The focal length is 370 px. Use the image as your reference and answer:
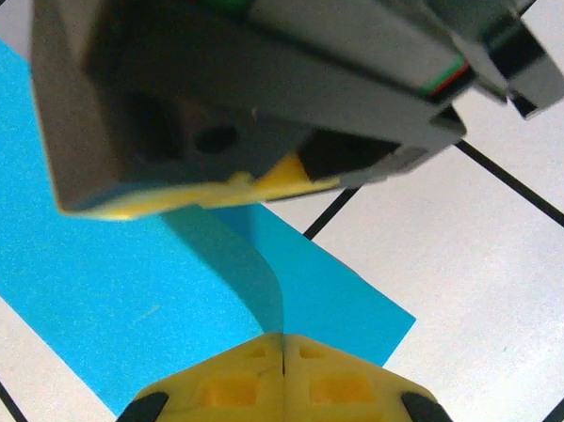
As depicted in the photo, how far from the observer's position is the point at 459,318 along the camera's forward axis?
5.17 inches

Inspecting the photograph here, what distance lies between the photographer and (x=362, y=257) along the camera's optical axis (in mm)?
140

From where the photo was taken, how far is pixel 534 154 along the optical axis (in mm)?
139

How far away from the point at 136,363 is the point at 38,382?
4.6 cm

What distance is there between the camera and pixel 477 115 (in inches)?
5.69

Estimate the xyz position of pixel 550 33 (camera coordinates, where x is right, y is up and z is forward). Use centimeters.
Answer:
(10.4, 6.9, 14.7)

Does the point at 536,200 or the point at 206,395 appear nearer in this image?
the point at 206,395

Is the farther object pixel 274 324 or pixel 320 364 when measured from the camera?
pixel 274 324

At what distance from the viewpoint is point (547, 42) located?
0.480 ft

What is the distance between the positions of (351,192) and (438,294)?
0.160 ft

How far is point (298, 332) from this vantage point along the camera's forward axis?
0.135 meters

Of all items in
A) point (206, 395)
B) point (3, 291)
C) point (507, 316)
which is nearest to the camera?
point (206, 395)

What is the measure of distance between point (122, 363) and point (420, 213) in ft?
0.423

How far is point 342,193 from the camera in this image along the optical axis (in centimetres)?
14.6

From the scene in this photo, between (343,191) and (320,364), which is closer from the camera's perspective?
(320,364)

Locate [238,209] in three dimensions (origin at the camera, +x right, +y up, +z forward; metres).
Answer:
(-0.017, 0.001, 0.149)

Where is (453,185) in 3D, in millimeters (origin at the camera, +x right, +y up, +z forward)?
(64, 9, 141)

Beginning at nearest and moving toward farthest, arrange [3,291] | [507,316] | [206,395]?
[206,395] → [507,316] → [3,291]

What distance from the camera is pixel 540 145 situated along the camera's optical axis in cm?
13.9

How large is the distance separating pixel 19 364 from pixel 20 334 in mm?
12

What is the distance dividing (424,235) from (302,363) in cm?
8.3

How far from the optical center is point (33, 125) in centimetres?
17.2

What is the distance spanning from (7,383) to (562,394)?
0.210 m
